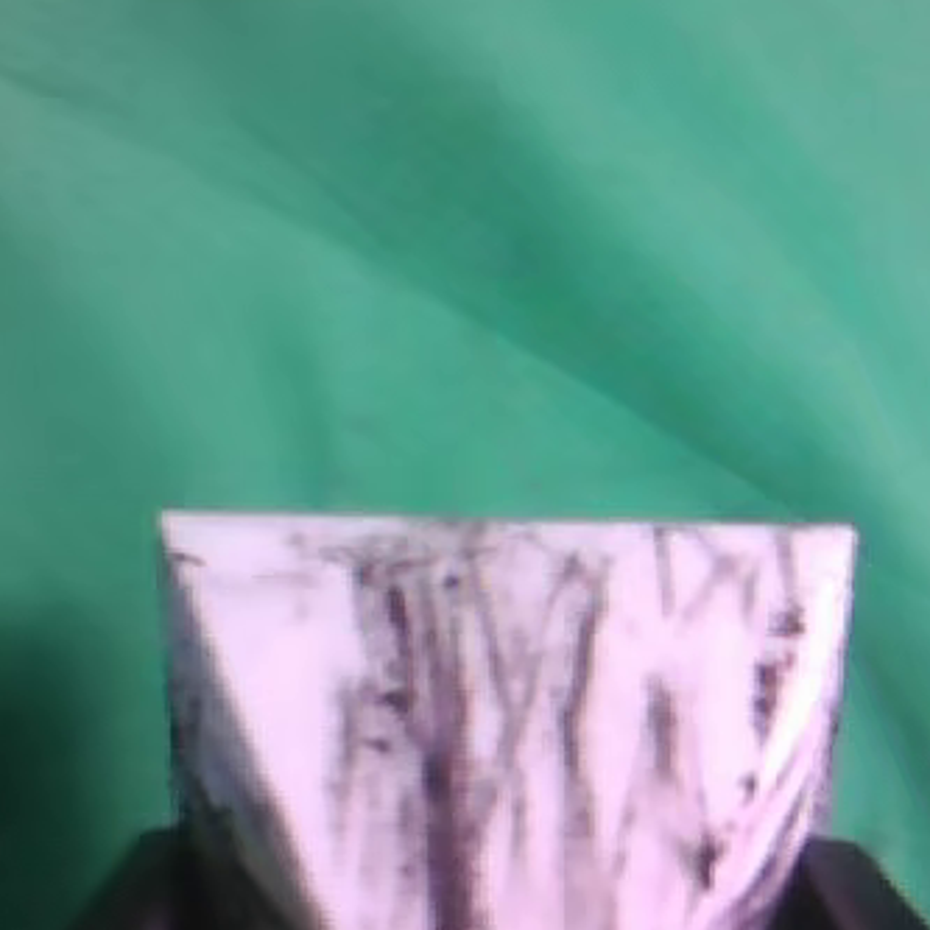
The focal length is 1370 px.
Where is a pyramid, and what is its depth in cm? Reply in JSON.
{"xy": [506, 769], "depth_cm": 10.2}
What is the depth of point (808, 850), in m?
0.114
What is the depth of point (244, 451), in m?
0.250
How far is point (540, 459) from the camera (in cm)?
25.4
